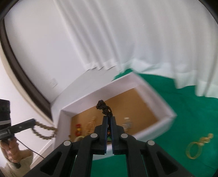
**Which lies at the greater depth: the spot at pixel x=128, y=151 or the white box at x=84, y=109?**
white box at x=84, y=109

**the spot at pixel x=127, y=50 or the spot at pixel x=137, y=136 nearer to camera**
spot at pixel x=137, y=136

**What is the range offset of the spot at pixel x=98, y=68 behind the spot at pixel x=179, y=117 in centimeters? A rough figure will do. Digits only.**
67

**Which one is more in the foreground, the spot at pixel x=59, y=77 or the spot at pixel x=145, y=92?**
spot at pixel x=145, y=92

